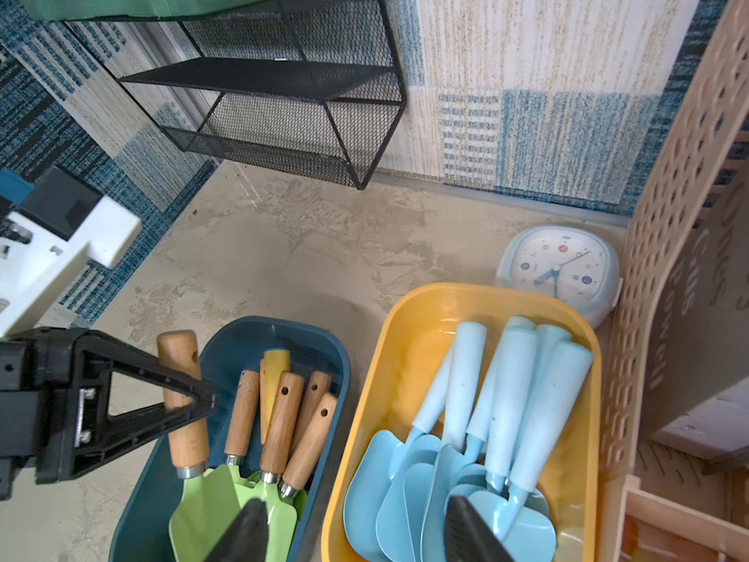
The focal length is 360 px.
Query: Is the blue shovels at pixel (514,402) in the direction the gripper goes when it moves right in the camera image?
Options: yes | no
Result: yes
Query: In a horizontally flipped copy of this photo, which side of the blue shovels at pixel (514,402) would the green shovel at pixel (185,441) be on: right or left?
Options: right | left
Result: right
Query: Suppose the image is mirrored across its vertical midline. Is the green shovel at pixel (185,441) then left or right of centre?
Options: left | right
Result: right
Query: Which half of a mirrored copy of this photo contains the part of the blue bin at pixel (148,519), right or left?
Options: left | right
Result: right
